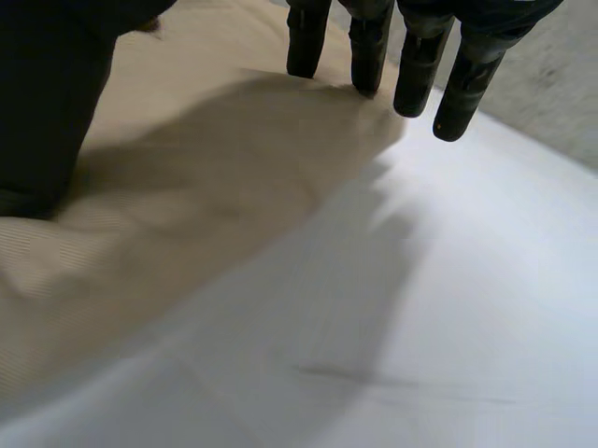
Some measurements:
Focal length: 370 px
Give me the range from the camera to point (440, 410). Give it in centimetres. ~11.5 centimetres
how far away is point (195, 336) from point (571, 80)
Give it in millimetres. ~543 millimetres
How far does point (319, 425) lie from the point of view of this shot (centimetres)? ~10.0 centimetres
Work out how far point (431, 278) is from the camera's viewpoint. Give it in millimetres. ~166 millimetres
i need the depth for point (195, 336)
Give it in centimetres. ~10.8 centimetres
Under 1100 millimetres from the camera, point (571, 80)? yes
